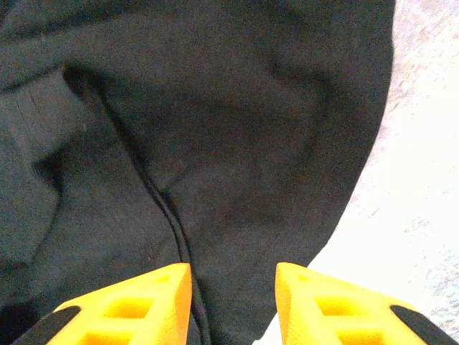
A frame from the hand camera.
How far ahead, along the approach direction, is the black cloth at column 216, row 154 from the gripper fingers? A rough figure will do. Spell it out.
fifty-two millimetres

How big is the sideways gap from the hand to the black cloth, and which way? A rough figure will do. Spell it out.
left by eight millimetres

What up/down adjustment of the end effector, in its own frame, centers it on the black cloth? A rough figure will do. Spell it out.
up by twenty-two millimetres

